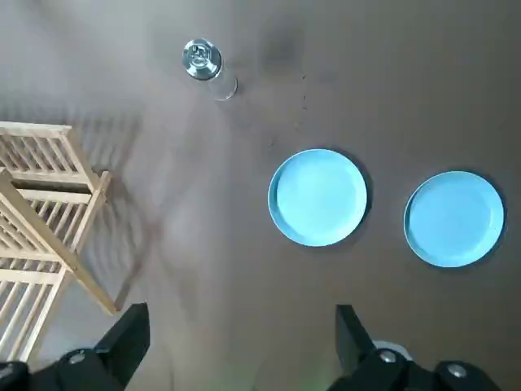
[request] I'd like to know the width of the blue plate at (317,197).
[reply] roughly 0.184 m
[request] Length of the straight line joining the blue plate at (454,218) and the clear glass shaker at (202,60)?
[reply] roughly 0.535 m
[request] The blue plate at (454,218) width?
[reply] roughly 0.182 m
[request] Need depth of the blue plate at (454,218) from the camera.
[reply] roughly 0.602 m
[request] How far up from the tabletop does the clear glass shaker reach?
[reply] roughly 0.172 m
